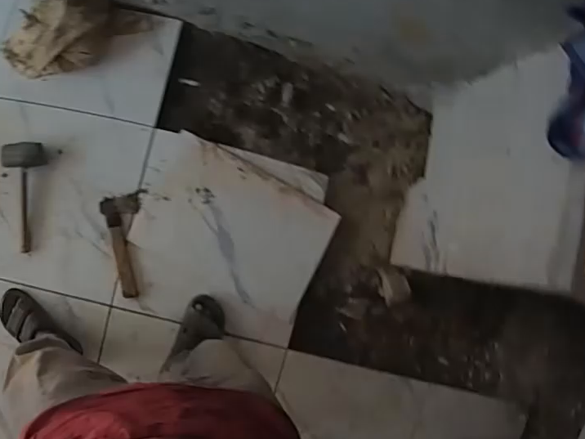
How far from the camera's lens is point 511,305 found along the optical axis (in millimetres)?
1704

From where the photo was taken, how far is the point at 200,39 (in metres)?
1.43

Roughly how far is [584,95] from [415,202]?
83.6 centimetres

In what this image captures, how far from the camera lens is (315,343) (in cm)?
145.9

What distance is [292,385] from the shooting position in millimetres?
1427

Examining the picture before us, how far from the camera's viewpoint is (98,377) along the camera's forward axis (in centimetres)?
70.6

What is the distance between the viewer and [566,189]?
85.1 centimetres

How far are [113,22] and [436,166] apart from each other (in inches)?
39.61

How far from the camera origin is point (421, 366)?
158.6cm

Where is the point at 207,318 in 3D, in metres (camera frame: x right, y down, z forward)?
(-0.229, 0.269, 1.334)

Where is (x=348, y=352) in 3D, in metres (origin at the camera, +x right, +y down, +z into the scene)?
(0.179, 0.395, 1.495)

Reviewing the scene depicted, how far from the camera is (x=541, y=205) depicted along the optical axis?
922 mm

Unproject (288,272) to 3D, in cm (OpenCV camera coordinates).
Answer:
(-1.3, 15.0, 142.9)

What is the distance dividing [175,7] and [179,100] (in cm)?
27.9

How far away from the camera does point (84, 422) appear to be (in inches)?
19.65
